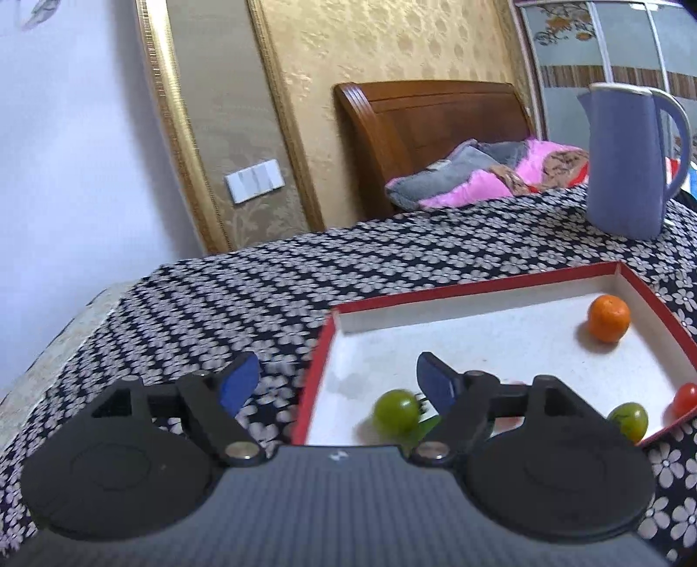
Relative to the camera, the surface at (282, 321) sits at a depth of 37.6 cm.
Relative to the camera, the surface at (246, 139) sits at a depth of 88.0 cm.
Relative to the camera, the surface at (258, 49) sits at a depth of 81.7 cm.
